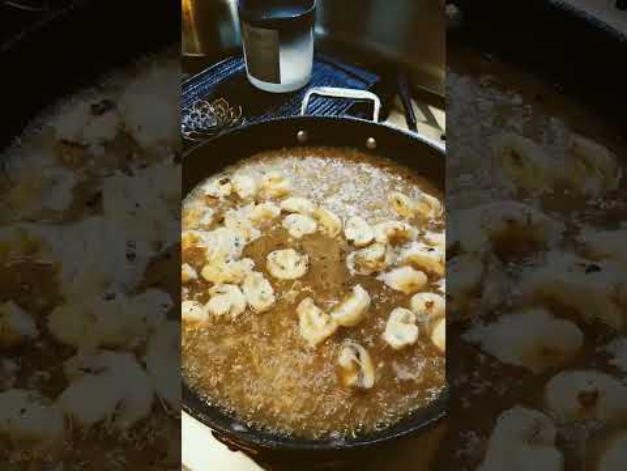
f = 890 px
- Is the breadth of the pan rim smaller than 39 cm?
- Yep
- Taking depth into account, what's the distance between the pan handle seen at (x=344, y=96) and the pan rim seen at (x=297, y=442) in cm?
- Approximately 40.5 cm.
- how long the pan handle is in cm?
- It's 8.1 cm long.
